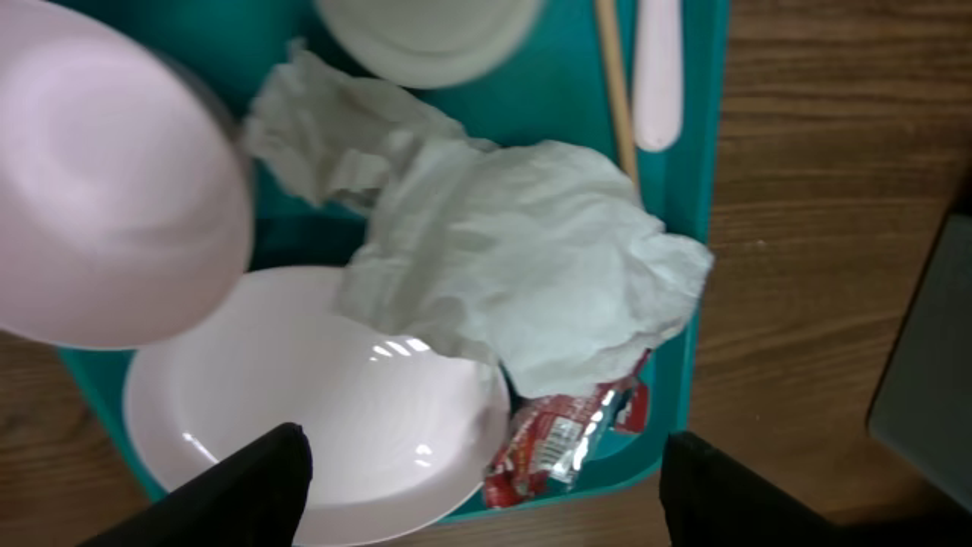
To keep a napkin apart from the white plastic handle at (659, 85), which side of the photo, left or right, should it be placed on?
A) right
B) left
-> B) left
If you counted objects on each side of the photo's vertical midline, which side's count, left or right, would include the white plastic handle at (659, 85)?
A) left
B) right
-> B) right
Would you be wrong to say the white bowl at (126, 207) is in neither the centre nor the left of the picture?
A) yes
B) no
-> A) yes
